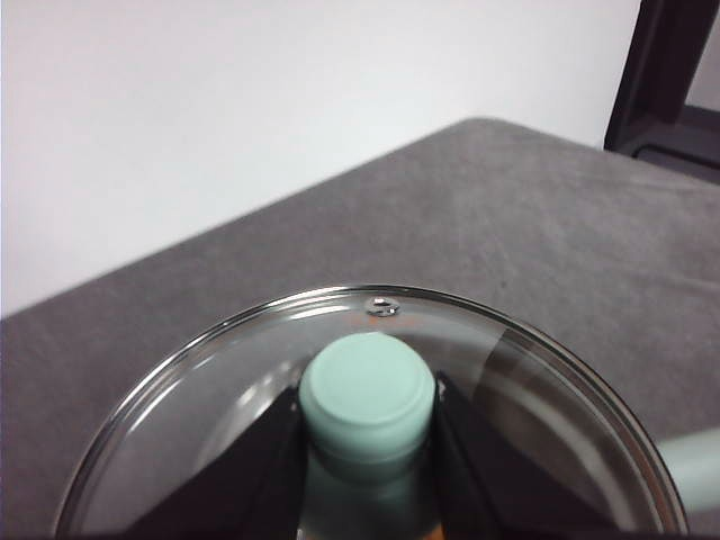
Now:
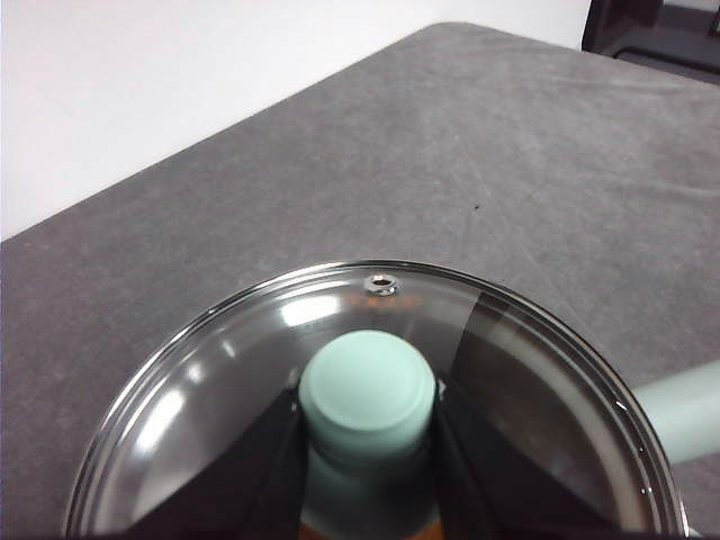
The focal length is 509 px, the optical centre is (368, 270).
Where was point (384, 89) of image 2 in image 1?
[421, 173]
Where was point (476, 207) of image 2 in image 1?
[502, 284]
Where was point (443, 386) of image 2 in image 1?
on the gripper
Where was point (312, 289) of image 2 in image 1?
moved
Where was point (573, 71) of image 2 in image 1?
[595, 168]
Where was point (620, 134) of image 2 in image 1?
[638, 228]
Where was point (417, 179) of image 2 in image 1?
[449, 256]
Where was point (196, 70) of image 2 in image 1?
[260, 149]
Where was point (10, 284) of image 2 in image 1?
[82, 323]
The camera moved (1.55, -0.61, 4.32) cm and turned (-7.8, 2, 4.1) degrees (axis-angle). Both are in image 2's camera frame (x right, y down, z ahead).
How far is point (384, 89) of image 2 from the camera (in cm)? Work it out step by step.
Match in image 1: (421, 173)
Lens distortion: small
With the camera's turn undone = (421, 173) rotated by (7.8, -2, -4.1) degrees = (395, 96)
Parallax in x = 395 - 384 = 11 px
Pixels from centre = 395 - 368 = 27 px
Depth = (focal length * move right - pixels from centre * move ahead) / parallax = (509 * 1.55 - 27 * 4.32) / 11 = (788.95 - 116.64) / 11 = 672.31 / 11 = 61.1 cm
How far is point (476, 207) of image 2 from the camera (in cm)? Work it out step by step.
Match in image 1: (502, 284)
Lens distortion: small
With the camera's turn undone = (502, 284) rotated by (7.8, -2, -4.1) degrees = (482, 206)
Parallax in x = 482 - 476 = 6 px, too small to triangulate
Depth ≈ 45.6 cm
